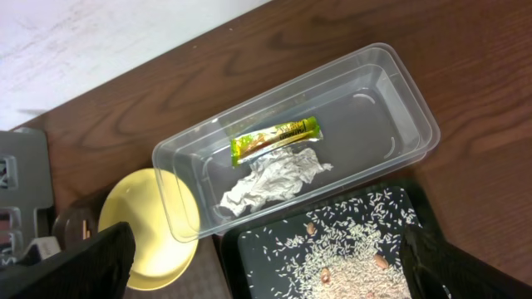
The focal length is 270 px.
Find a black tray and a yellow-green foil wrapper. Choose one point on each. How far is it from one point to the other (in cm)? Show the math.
Black tray: at (233, 257), depth ≈ 39.9 cm
Yellow-green foil wrapper: at (258, 142), depth ≈ 39.4 cm
Gap in the image plane ≈ 17.4 cm
Depth gap = 39.9 − 39.4 = 0.5 cm
Straight-line distance = √(gap in the image plane² + depth gap²) = √(17.4² + 0.5²) = 17.4 cm
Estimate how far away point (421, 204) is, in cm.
34.7
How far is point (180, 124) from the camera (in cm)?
47.0
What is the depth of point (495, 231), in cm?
32.2
